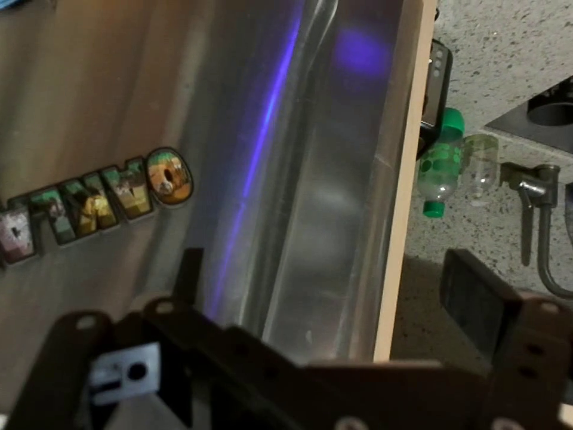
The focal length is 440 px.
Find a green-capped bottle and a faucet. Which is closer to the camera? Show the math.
Green-capped bottle: at (441, 160), depth ≈ 101.9 cm
Faucet: at (534, 181), depth ≈ 120.2 cm
Depths: 101.9 < 120.2
Answer: green-capped bottle
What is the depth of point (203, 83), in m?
0.267
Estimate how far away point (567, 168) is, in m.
1.204
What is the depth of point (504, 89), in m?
0.949
